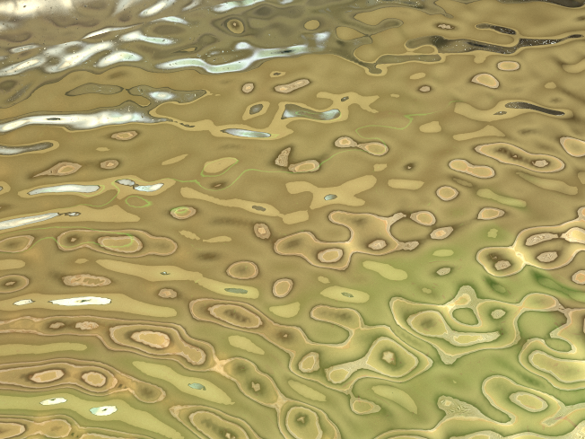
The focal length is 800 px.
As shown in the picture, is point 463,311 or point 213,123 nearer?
point 463,311

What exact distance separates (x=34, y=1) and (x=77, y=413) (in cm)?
51

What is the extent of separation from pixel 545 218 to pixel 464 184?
0.28ft

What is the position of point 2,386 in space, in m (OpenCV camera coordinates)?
(-0.25, 0.14, 0.67)

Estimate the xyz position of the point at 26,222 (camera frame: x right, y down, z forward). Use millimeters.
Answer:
(-263, 3, 779)

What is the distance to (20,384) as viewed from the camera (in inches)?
26.4

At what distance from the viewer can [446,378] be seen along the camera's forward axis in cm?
68

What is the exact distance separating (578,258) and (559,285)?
41mm

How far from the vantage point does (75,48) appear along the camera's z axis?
962mm

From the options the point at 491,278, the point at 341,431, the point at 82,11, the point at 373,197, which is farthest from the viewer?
the point at 82,11

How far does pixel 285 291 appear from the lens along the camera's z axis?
0.74 meters

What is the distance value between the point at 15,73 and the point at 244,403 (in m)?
0.51

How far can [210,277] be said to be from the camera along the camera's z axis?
2.43ft

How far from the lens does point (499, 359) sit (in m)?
0.69

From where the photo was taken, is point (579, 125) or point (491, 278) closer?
point (491, 278)

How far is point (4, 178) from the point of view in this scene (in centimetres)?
82

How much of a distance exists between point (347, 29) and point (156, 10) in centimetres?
24

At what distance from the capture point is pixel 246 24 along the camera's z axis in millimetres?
992

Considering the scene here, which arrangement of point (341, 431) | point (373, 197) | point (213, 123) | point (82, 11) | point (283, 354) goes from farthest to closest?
point (82, 11) > point (213, 123) > point (373, 197) > point (283, 354) > point (341, 431)

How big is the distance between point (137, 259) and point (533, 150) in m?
0.43

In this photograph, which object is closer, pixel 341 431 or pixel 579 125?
pixel 341 431

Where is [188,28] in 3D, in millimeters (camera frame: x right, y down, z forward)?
(-129, -238, 984)

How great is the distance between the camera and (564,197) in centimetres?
81
